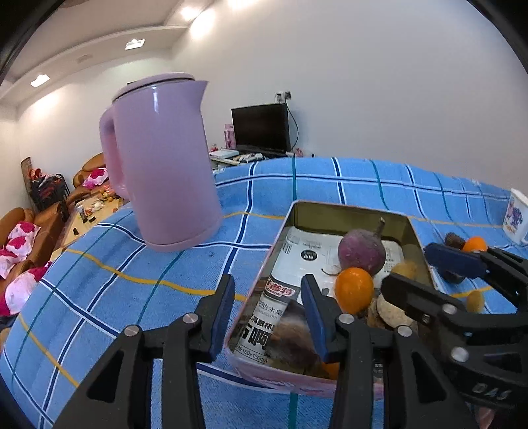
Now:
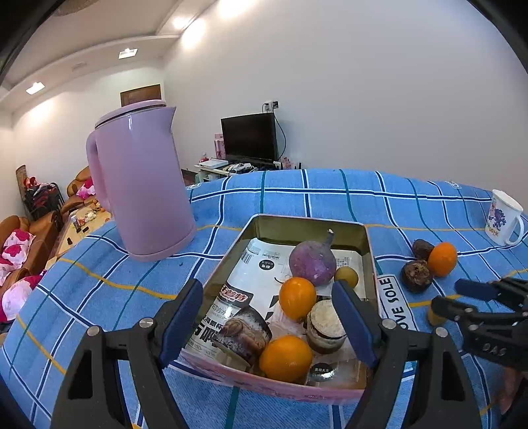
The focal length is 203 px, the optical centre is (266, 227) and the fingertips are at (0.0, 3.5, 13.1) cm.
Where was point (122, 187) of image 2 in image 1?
[143, 168]
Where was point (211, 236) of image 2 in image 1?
[241, 223]
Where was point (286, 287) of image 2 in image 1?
[343, 278]
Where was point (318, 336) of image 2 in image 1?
[385, 330]
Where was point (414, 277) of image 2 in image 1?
[452, 269]
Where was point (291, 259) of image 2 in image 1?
[342, 249]
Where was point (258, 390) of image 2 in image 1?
[320, 395]
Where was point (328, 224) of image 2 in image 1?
[371, 213]
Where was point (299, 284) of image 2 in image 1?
[357, 275]
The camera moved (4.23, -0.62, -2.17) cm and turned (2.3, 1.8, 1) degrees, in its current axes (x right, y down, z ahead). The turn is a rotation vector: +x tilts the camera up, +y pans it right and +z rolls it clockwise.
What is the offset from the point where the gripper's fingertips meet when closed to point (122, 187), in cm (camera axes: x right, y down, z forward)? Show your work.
Match in image 1: (143, 168)
Lens distortion: too large to triangulate
Depth ~ 22.0 cm
Right of the camera ~ -19.4 cm
Down from the camera ~ -5.4 cm
From the fingertips = (right, down, depth) - fingertips = (-19.4, -5.4, 22.0) - (0.0, 3.5, 13.1) = (-19.4, -8.9, 8.9) cm
Between the fingers? no
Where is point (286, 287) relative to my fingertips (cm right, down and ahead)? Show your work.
Match in image 1: (343, 278)
Lens distortion: too large to triangulate
Depth ~ 18.1 cm
Right of the camera ~ 1.8 cm
Down from the camera ~ 5.5 cm
From the fingertips = (right, down, depth) - fingertips = (1.8, 5.5, 18.1) - (0.0, 3.5, 13.1) = (1.8, 2.0, 5.0) cm
Between the fingers? no
